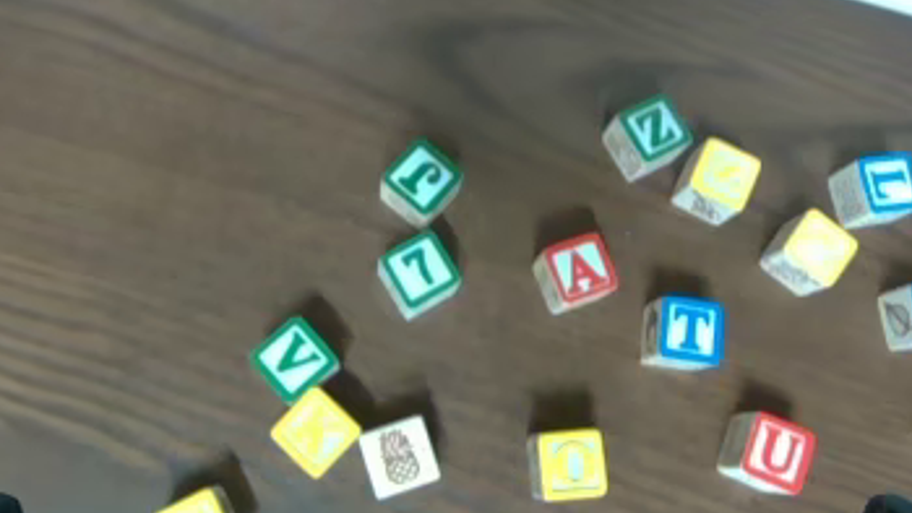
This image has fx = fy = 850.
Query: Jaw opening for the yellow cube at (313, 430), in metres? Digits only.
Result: 0.031
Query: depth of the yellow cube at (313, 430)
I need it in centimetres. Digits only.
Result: 38.2
